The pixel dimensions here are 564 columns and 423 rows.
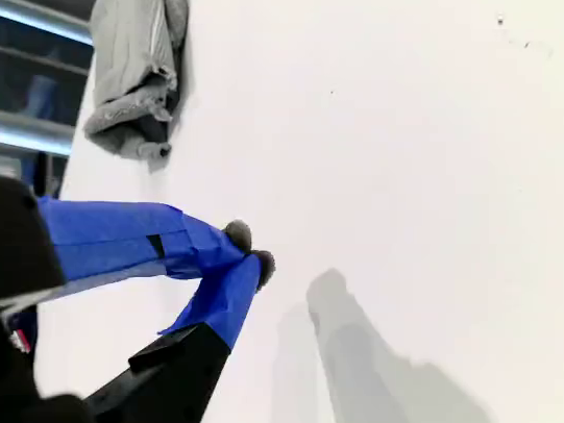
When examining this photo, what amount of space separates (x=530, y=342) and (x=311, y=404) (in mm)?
78

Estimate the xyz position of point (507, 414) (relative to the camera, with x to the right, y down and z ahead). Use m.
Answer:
(0.046, 0.041, 0.096)

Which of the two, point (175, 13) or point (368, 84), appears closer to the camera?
point (368, 84)

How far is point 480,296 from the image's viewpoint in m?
0.10

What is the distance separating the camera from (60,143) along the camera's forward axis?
2.66m

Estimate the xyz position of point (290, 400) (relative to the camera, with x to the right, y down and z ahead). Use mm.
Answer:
(3, 64, 159)

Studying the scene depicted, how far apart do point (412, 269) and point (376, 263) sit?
0.044ft

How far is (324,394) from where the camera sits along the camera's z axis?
145 millimetres

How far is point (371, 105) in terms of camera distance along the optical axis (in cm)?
14.3

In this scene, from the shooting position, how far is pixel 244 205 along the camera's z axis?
0.679 feet

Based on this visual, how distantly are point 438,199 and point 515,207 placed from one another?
0.068 feet

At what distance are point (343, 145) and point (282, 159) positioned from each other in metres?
0.04

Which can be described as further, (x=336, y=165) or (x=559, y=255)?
(x=336, y=165)

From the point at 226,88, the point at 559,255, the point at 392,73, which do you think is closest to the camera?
the point at 559,255

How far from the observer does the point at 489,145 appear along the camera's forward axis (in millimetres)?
106

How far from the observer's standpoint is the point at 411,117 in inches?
5.03

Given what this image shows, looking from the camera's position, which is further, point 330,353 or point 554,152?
point 330,353

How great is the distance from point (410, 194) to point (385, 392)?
0.05 metres

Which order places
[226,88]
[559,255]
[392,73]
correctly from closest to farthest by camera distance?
[559,255]
[392,73]
[226,88]

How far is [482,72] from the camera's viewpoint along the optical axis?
0.359ft

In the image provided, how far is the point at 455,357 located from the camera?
108 millimetres

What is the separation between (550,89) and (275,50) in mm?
129

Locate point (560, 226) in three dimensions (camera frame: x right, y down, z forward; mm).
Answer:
(54, 3, 90)
